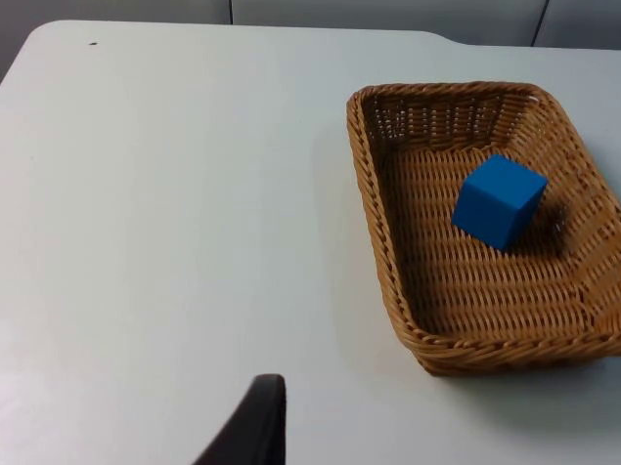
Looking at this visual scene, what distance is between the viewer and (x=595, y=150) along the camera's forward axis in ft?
2.05

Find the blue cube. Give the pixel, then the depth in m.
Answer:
(498,200), 0.480 m

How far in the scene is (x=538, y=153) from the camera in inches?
22.25

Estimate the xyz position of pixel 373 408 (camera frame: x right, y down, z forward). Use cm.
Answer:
(4.4, 12.5, 42.4)

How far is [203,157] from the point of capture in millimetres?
598

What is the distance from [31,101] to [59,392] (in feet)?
1.18

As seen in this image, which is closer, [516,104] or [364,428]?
[364,428]

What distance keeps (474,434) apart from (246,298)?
0.652 feet

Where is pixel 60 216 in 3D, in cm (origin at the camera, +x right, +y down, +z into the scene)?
(-22.2, -1.4, 53.8)

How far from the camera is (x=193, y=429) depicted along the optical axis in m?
0.41

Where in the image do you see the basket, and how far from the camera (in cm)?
(374, 219), 46.6 cm

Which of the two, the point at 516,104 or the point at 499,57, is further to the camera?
the point at 499,57

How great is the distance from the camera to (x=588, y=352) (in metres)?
0.39

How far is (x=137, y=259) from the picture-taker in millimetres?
508

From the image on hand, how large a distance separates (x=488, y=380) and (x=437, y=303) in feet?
0.23

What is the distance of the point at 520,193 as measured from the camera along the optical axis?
0.48 m

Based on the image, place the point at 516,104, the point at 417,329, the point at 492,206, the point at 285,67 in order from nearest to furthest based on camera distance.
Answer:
the point at 417,329 → the point at 492,206 → the point at 516,104 → the point at 285,67

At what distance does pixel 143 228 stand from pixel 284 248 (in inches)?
4.97

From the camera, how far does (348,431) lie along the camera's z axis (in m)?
0.41
